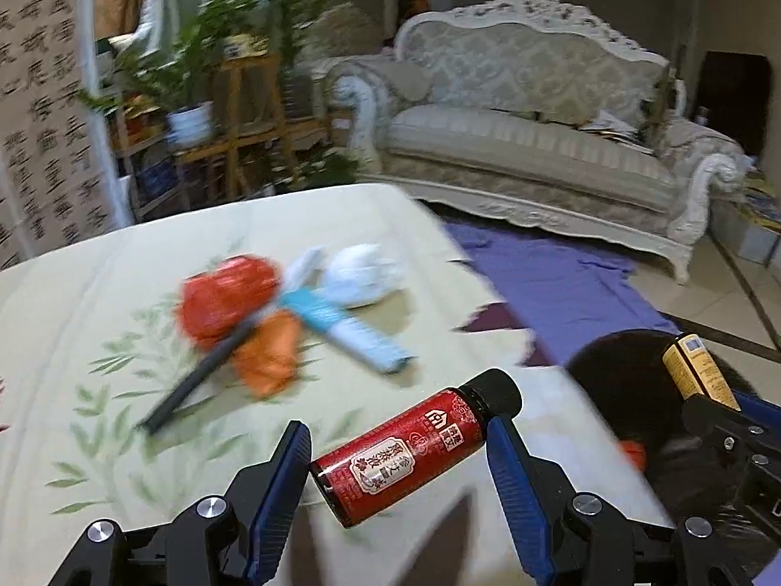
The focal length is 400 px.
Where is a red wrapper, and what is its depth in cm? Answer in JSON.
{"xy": [361, 478], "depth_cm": 10.4}
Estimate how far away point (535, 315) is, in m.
1.24
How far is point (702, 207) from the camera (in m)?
1.26
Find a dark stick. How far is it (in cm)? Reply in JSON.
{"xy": [163, 413], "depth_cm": 17.6}
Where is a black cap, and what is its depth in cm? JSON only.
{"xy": [498, 392], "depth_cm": 12.5}
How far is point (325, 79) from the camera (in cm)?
149.2
